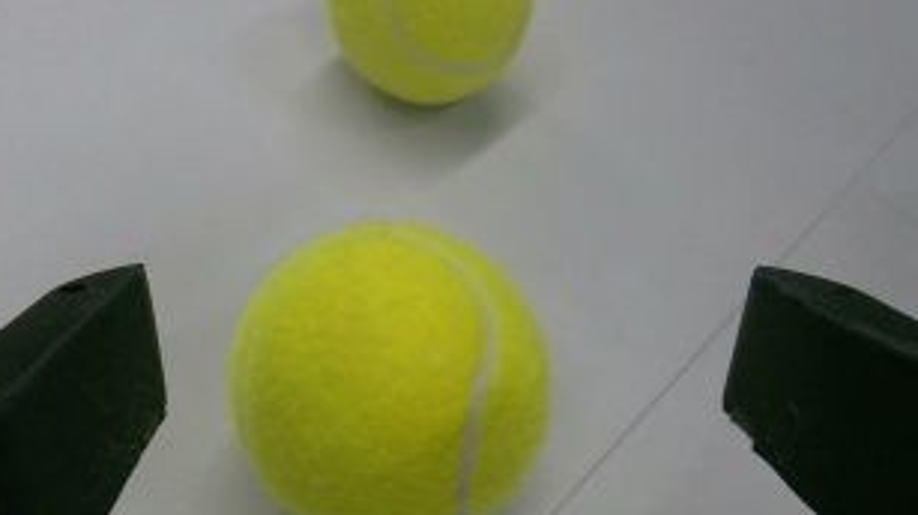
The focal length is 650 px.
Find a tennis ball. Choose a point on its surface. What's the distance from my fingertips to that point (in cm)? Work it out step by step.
Where the fingertips would meet: pixel (431, 325), depth ~ 10.8 cm
Tennis ball: pixel (393, 366), depth ~ 10.7 cm
Ahead = object depth - fingertip depth = 10.7 - 10.8 = -0.1 cm
Right of the fingertips ~ -0.6 cm
Down from the fingertips ~ 0.7 cm
Total distance = sqrt(ahead**2 + right**2 + down**2) = sqrt((-0.1)**2 + (-0.6)**2 + 0.7**2) = 0.9 cm
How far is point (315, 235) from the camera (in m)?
0.197
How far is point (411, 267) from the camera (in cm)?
11.5
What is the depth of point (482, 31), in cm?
19.2
